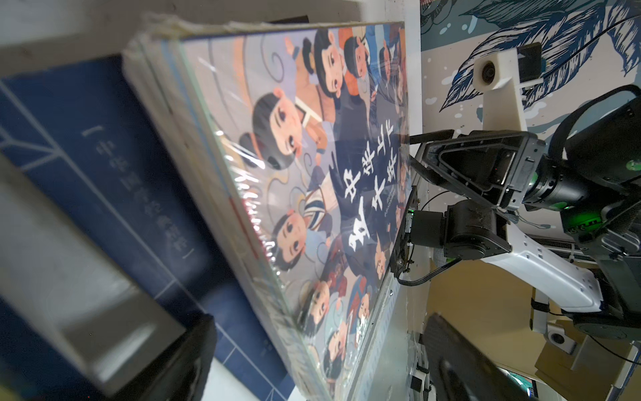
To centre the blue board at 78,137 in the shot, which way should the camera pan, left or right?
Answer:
left
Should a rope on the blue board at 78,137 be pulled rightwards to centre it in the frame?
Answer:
yes
